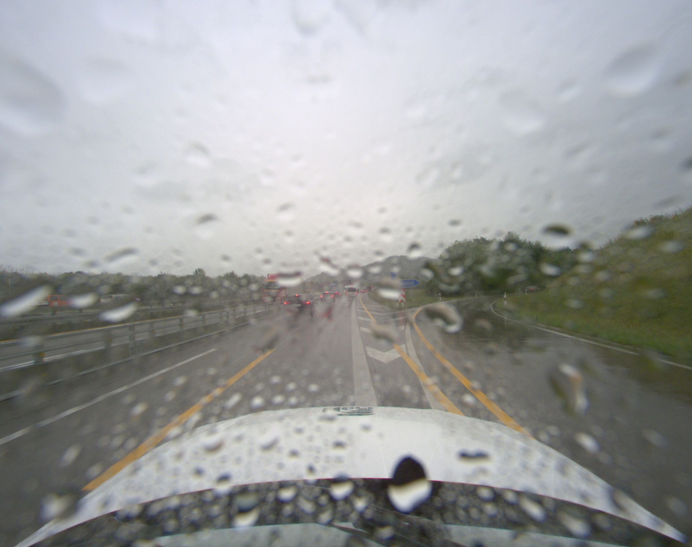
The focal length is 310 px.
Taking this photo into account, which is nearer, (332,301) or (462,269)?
(332,301)

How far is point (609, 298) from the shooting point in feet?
52.4

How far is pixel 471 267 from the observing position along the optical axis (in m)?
64.1

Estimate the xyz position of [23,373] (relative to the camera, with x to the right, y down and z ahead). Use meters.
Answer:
(-5.18, 1.58, 4.92)

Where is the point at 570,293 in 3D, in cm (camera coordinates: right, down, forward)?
(1590, 140, 2227)

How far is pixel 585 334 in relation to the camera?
33.4 feet

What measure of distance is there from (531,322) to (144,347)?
49.3 ft

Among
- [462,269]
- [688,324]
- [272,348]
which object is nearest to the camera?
[272,348]

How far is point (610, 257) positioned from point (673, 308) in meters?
16.4

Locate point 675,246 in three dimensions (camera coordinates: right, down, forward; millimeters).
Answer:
(17608, -1386, 16968)

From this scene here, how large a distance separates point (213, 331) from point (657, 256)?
850 inches

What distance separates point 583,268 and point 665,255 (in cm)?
1209

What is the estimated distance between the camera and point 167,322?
9643 mm

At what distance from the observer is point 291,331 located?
17.6 metres

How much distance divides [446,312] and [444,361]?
2209 centimetres

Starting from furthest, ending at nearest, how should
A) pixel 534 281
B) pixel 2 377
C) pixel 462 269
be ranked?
pixel 534 281 > pixel 462 269 > pixel 2 377

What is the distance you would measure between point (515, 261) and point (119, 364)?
78.4m

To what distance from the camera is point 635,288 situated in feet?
49.3

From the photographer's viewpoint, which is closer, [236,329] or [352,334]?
[352,334]

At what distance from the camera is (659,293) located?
42.8 ft

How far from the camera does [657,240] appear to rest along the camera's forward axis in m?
20.7

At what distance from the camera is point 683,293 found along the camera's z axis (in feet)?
39.0

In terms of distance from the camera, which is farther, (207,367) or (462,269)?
(462,269)
